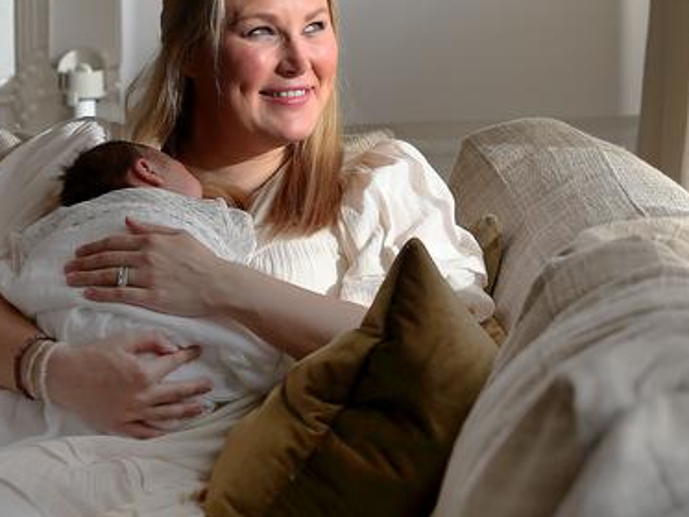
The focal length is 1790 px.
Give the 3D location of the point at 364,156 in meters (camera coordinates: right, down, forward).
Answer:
(0.03, -0.15, 2.56)

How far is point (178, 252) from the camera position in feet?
7.46

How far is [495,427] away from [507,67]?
8.74 ft

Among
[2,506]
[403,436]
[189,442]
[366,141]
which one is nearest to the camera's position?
[2,506]

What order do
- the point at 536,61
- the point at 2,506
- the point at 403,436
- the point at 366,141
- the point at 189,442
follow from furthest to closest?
1. the point at 536,61
2. the point at 366,141
3. the point at 189,442
4. the point at 403,436
5. the point at 2,506

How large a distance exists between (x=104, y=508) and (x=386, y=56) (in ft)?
7.09

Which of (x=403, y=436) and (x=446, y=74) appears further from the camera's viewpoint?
(x=446, y=74)

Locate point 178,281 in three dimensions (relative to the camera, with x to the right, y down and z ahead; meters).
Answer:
(-0.21, 0.03, 2.22)

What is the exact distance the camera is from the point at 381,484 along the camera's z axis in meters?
1.66

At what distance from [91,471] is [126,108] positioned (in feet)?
3.25

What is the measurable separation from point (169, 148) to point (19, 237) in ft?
1.20

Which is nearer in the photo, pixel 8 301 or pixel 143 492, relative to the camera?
pixel 143 492

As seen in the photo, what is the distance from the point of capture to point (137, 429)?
2.11 metres

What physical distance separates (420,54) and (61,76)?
836 mm

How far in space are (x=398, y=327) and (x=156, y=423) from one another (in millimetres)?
491

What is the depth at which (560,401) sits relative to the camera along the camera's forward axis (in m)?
1.14

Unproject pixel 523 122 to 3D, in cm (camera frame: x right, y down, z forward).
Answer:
(27, -20, 270)

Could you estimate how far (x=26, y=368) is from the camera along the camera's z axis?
221 centimetres

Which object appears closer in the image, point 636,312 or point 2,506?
point 2,506

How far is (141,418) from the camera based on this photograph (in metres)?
2.11

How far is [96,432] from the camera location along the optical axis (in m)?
2.16

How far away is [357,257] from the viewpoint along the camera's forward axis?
2373 millimetres

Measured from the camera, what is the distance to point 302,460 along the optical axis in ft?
5.73
